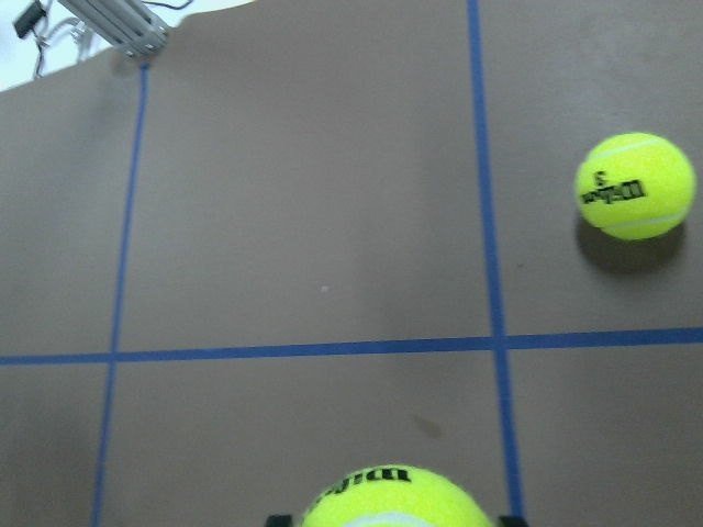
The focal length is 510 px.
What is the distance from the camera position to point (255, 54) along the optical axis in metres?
0.602

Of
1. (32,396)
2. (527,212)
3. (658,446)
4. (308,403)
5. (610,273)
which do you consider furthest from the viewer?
(32,396)

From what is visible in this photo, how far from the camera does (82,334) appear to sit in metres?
0.619

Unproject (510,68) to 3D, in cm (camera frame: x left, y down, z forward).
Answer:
(-14.0, -17.1, 44.8)

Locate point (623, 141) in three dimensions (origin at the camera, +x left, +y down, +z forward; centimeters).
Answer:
(-18.2, -8.1, 34.0)

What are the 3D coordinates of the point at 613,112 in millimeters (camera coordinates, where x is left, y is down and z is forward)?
(-206, -117, 398)

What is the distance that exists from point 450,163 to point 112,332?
43.2 centimetres

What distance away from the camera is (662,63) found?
391 millimetres

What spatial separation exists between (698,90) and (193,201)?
492 millimetres

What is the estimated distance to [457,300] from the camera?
1.367ft

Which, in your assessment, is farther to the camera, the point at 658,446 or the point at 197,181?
the point at 197,181

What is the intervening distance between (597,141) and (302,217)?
272 millimetres

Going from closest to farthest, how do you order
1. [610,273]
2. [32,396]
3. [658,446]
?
[658,446] → [610,273] → [32,396]

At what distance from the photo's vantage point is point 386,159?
1.583 feet

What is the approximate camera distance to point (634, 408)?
13.45 inches

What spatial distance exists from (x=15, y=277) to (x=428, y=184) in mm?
611

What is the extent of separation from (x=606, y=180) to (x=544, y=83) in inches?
5.30

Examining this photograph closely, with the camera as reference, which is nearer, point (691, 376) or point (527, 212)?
point (691, 376)

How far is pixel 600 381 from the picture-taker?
13.97 inches

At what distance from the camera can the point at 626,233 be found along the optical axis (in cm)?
34.6

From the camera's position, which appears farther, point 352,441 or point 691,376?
point 352,441

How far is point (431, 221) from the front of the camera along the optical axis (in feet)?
1.460

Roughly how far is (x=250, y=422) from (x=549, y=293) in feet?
0.957
